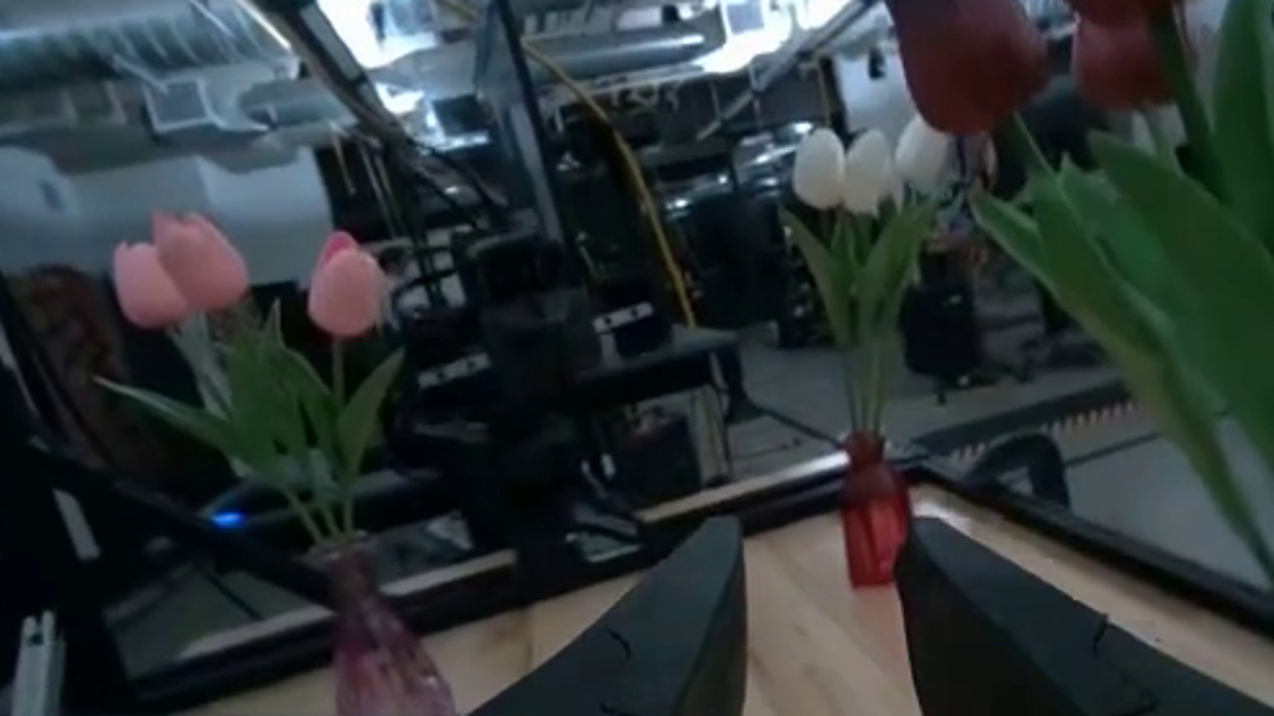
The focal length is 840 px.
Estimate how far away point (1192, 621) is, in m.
0.478
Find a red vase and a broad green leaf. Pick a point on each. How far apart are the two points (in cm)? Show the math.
Red vase: at (873, 493), depth: about 61.7 cm
Broad green leaf: at (1262, 158), depth: about 16.6 cm
Gap across the image: about 11.4 cm
Depth gap = 61.7 - 16.6 = 45.1 cm
Total distance = sqrt(gap across the image^2 + depth gap^2) = sqrt(11.4^2 + 45.1^2) = 46.5 cm
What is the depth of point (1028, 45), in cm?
18.9
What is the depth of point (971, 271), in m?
4.977
